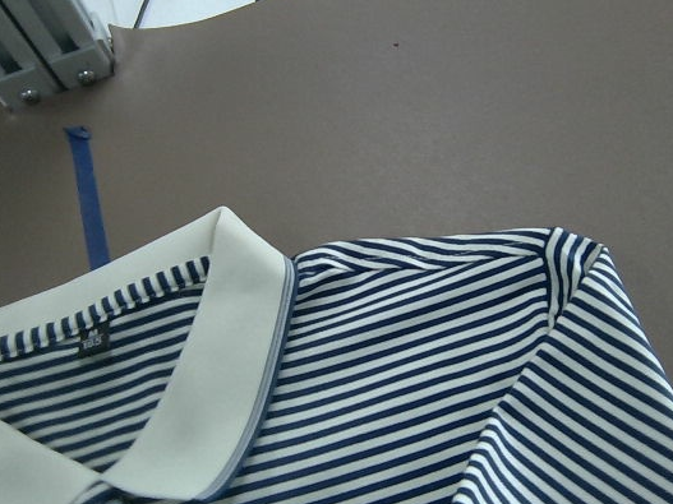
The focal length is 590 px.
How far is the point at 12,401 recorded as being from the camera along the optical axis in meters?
0.258

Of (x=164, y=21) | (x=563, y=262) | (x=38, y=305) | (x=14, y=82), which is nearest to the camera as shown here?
(x=563, y=262)

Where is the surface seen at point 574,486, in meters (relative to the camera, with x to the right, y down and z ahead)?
(0.083, 0.082, 0.202)

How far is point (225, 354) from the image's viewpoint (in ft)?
0.811

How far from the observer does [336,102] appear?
1.062ft

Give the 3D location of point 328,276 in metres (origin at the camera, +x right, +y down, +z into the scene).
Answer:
(-0.003, 0.011, 0.260)

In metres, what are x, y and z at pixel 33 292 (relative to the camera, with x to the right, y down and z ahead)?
(-0.146, 0.020, 0.290)

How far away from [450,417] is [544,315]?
0.057 m

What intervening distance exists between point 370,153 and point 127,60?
166 millimetres

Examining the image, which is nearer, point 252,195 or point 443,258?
point 443,258

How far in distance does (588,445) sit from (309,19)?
11.12 inches

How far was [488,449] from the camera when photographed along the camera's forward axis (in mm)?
213

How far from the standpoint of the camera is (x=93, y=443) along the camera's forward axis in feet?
0.808

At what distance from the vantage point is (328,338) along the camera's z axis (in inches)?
9.81

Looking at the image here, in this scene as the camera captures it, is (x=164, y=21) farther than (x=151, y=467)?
Yes

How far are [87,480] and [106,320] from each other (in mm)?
68

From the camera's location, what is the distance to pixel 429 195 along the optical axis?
11.21 inches

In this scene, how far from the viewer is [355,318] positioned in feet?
0.828

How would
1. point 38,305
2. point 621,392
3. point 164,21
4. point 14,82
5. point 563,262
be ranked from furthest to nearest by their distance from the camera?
1. point 164,21
2. point 14,82
3. point 38,305
4. point 563,262
5. point 621,392

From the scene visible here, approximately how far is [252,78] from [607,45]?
0.199 metres

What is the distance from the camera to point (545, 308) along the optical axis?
241mm

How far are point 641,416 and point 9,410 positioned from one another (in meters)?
0.253
